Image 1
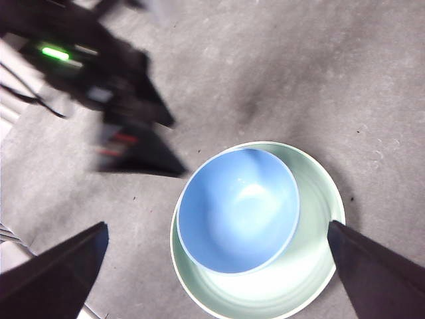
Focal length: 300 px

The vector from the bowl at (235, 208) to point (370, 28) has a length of 30 cm.
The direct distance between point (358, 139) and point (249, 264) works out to 19 cm.
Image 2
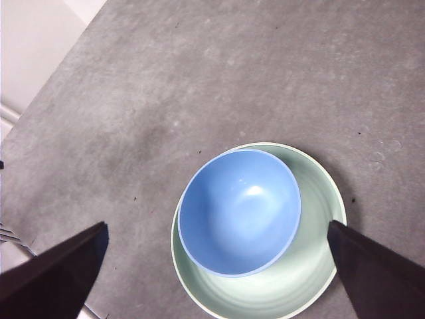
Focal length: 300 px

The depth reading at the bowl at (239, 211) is 37 cm.
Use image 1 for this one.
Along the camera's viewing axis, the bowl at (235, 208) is 37 cm out.
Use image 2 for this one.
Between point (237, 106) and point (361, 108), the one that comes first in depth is point (361, 108).
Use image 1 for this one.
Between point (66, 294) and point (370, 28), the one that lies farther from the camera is point (370, 28).
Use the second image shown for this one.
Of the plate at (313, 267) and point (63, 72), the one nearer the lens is the plate at (313, 267).
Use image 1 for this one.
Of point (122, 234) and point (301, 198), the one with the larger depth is point (122, 234).
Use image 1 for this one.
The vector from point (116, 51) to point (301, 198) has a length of 24 cm.
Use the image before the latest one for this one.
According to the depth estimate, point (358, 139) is 34 cm from the camera.
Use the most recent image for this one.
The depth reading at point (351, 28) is 42 cm.
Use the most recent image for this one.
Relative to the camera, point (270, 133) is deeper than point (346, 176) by 7 cm.
